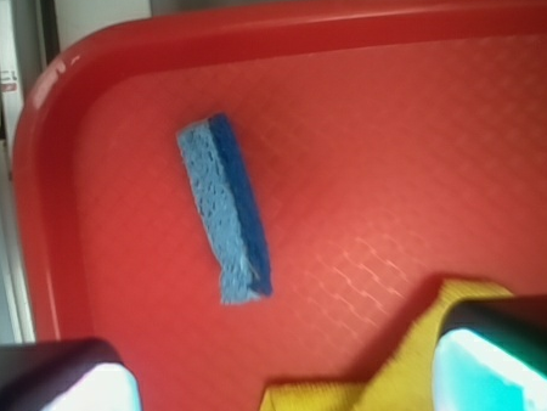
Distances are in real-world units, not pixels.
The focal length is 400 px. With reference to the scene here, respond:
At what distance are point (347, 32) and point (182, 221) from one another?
3.87 inches

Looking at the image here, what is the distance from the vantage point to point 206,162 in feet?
0.44

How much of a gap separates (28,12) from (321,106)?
0.421 feet

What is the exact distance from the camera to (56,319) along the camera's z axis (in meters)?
0.16

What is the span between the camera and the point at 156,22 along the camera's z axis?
0.14m

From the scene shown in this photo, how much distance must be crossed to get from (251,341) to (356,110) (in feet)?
0.34

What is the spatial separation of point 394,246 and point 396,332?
3.6 centimetres

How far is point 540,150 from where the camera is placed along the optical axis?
0.16 m

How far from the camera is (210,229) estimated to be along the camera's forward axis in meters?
0.14

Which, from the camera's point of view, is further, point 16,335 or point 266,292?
point 16,335

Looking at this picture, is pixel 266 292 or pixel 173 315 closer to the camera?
pixel 266 292

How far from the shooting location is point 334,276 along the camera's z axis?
6.46 inches

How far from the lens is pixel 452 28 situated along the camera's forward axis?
15.2 centimetres

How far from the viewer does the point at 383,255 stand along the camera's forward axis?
163 millimetres

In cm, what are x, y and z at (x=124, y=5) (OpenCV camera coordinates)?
(-6.2, -8.3, 16.3)

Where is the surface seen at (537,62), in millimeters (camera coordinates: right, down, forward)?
(110, -60, 157)

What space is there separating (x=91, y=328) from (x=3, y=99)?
0.10m

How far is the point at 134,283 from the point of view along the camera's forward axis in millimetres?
166

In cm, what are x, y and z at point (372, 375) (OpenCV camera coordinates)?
(4.1, 7.1, 16.5)

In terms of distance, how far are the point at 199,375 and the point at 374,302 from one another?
0.259 ft
